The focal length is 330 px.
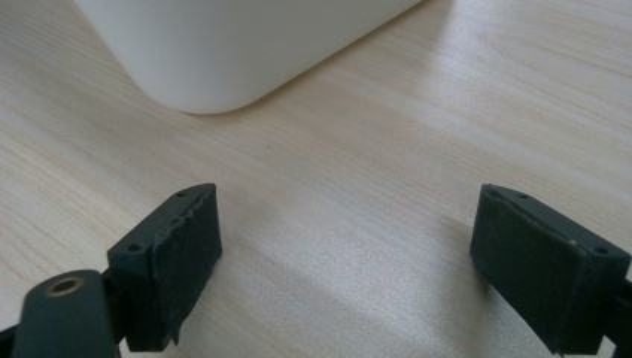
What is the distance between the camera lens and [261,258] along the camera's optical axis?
0.338 ft

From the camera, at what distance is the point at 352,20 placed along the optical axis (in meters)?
0.131

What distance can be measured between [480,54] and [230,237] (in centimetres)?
13.5

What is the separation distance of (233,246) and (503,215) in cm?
7.7

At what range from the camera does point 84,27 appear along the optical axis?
0.517 feet

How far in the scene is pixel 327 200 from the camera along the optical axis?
11.3 centimetres

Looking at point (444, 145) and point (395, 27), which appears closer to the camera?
point (444, 145)

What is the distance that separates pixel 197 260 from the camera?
0.077 m

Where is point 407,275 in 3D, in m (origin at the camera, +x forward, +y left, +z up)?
(0.101, -0.029, -0.030)

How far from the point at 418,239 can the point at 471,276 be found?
0.019 metres

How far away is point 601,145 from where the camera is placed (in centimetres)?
12.4

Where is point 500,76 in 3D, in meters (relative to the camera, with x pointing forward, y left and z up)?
(0.141, -0.081, 0.045)

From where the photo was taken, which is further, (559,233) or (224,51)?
(224,51)

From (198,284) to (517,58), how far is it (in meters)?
0.160

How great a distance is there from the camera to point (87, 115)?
0.131 m

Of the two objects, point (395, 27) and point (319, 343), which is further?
point (395, 27)

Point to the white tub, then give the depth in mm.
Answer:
(224, 45), 100 mm

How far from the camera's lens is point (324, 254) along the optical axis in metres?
0.104
